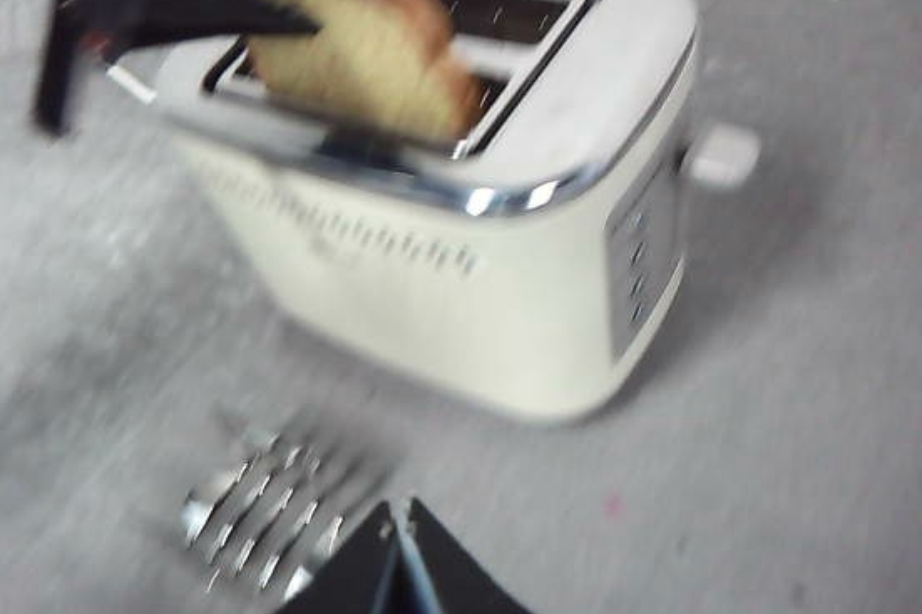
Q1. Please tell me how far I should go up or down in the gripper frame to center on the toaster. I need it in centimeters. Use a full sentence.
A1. Looking through the wrist camera, the vertical separation between the gripper's forward line and the toaster is 0.3 cm up.

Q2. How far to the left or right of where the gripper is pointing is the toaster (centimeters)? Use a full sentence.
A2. To be in line with the toaster, the fingertips should slide 4.0 cm right.

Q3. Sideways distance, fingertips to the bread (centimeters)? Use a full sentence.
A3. For the fingers to line up with the bread, the hand should shift 0.9 cm left.

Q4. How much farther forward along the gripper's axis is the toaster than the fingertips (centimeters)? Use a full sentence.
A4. Counting only the direction the gripper points, the toaster is ahead of the jaw tips by 19.7 cm.

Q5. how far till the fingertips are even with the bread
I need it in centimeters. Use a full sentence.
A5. Projected onto the approach axis, the distance from the fingertips to the bread comes to 21.2 cm.

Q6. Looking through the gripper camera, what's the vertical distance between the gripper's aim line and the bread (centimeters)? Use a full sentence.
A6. In the tool frame, the up-or-down offset from the tool line to the bread is 7.7 cm up.

